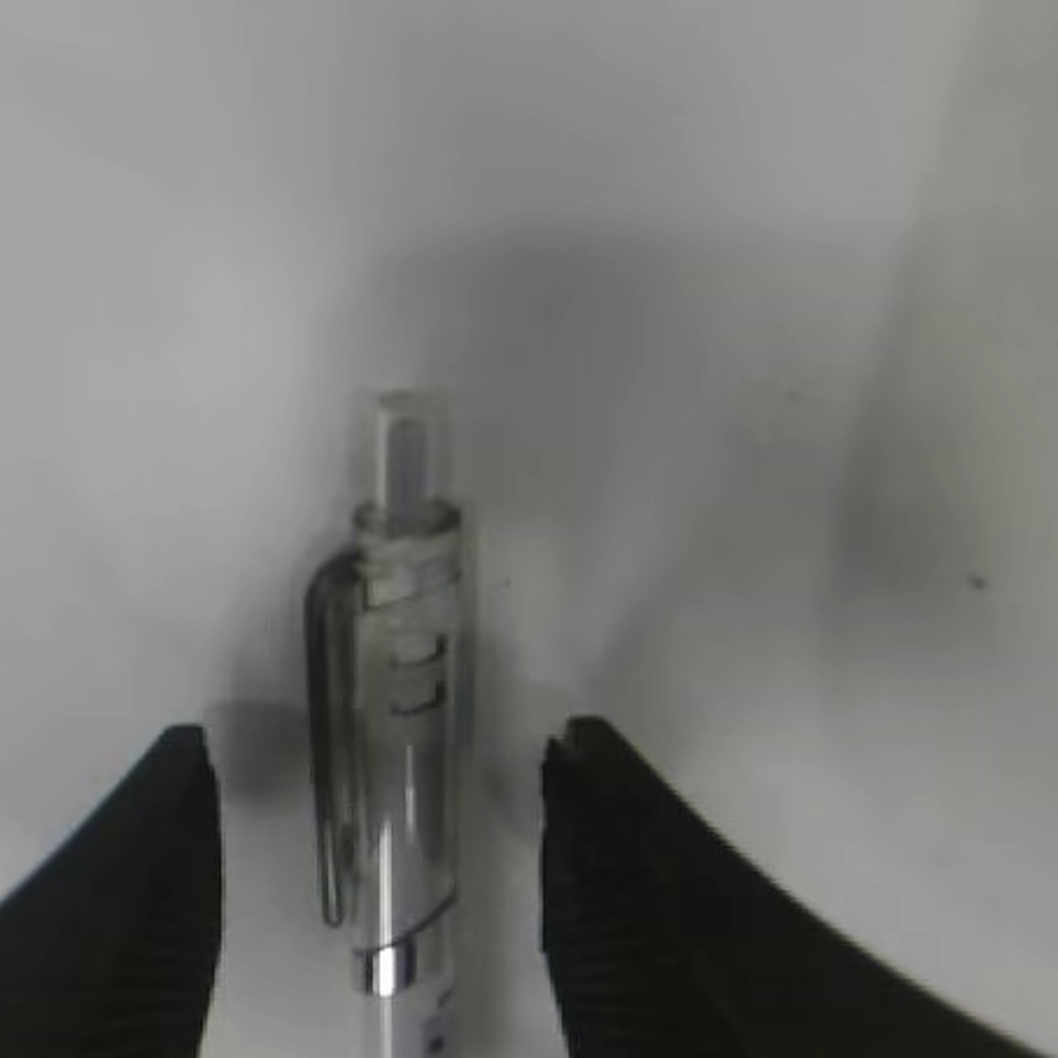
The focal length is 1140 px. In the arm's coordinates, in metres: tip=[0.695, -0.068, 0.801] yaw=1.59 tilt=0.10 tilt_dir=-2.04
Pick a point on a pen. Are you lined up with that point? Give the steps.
Pen: at (388, 665)
Where the gripper would land: (373, 755)
Gap right in the picture ≈ 0.002 m
Gap up in the picture ≈ 0.013 m
Picture right, in the arm's axes = (cos(yaw), sin(yaw)) = (cos(1.59), sin(1.59)) = (-0.019, 1.000)
Picture up, in the arm's axes = (-sin(yaw), cos(yaw)) = (-1.000, -0.019)
Move = gap right × picture right + gap up × picture up = 0.002 × (-0.019, 1.000) + 0.013 × (-1.000, -0.019) = (-0.013, 0.002) m
Goal = tip + move = (0.695, -0.068) + (-0.013, 0.002) = (0.682, -0.066) m
Distance to move = √((-0.013)² + 0.002²) = 0.013 m
Lined up (within 0.02 m)? 0.013 < 0.02, so yes
